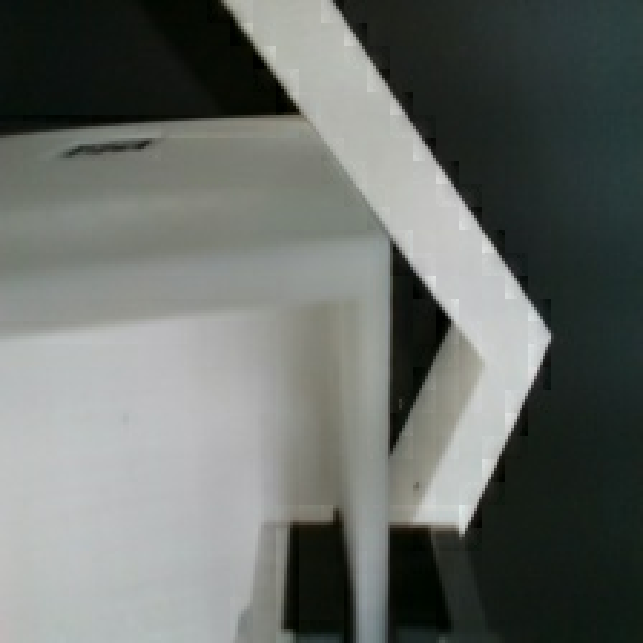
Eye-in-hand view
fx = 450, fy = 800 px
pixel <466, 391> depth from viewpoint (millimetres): 178
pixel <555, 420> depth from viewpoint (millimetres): 214
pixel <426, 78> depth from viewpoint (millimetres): 176
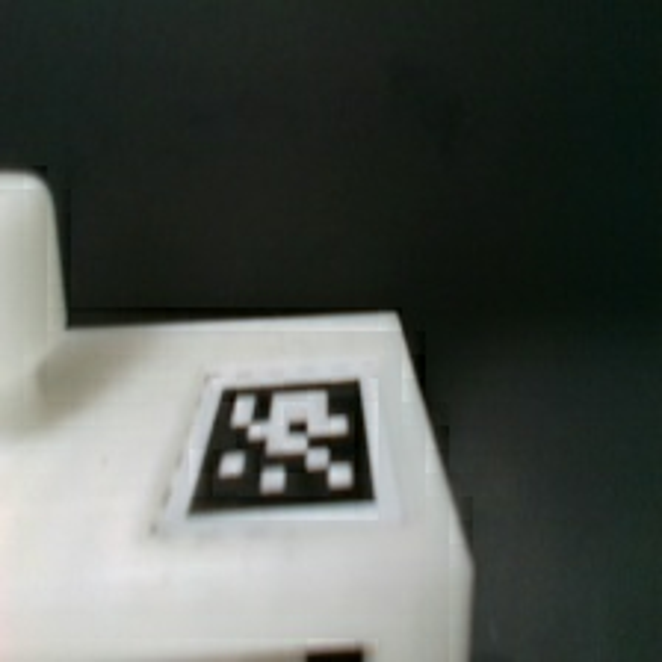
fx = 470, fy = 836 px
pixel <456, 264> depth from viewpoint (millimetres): 88
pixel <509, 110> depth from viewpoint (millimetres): 84
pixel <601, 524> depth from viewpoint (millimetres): 97
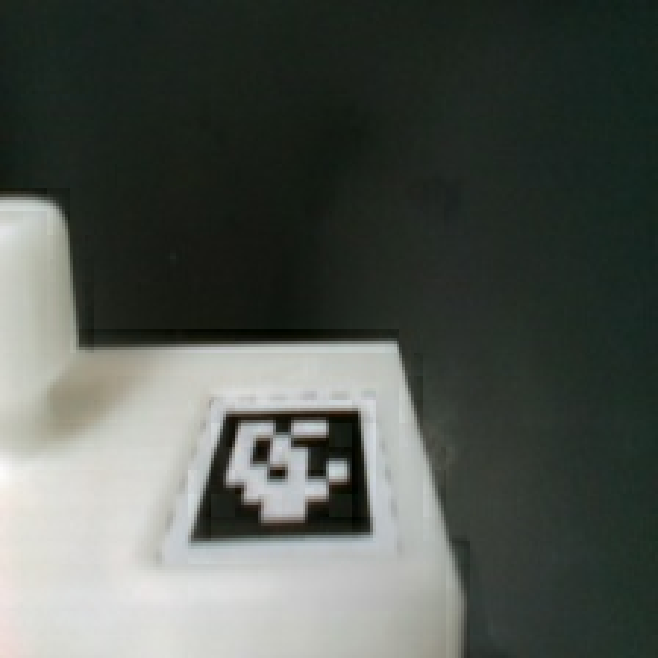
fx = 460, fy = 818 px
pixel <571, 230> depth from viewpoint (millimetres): 128
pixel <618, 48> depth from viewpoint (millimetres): 119
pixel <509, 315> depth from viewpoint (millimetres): 132
